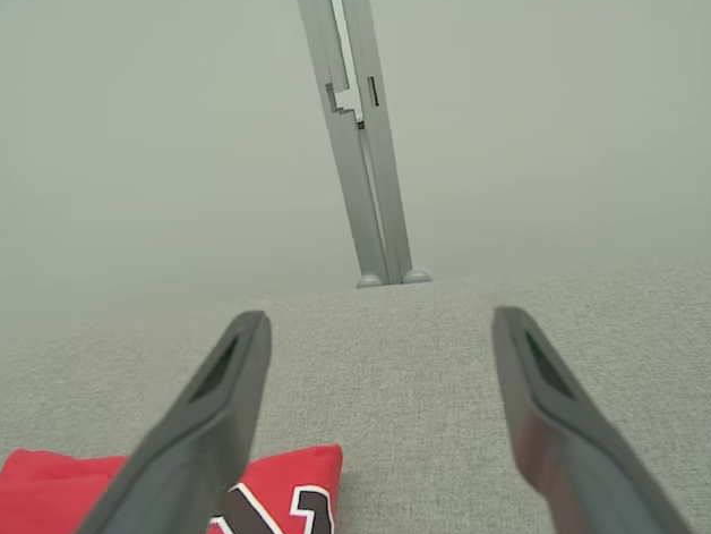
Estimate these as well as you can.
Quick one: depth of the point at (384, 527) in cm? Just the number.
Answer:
24.5
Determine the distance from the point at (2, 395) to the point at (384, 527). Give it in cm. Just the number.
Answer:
33.9
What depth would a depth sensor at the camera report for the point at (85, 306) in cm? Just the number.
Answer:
90.8
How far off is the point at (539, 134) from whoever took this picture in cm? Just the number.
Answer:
66.8
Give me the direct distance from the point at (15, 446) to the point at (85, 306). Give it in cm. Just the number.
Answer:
59.1
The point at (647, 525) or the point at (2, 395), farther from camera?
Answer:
point at (2, 395)
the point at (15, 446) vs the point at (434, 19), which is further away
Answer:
point at (434, 19)
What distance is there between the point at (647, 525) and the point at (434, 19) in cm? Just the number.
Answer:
65.1
